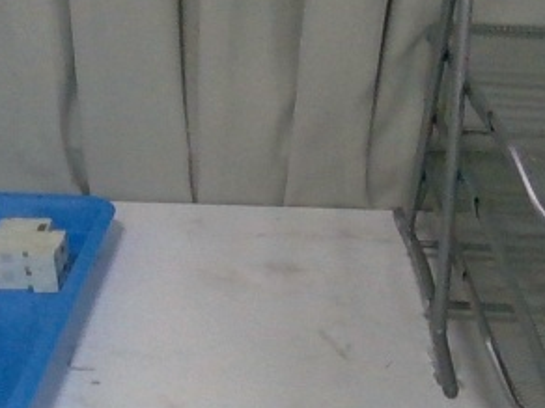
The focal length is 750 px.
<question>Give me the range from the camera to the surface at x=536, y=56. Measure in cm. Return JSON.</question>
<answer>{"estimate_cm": 67.5}</answer>
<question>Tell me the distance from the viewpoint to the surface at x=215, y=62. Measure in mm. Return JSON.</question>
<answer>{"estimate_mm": 669}</answer>
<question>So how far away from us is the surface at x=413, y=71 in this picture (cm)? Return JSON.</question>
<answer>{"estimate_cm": 67.7}</answer>
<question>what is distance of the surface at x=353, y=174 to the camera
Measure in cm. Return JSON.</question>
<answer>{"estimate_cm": 72.9}</answer>
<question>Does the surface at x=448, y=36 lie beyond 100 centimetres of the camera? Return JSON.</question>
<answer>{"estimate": false}</answer>
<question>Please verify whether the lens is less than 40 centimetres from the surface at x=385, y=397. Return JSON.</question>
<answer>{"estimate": false}</answer>
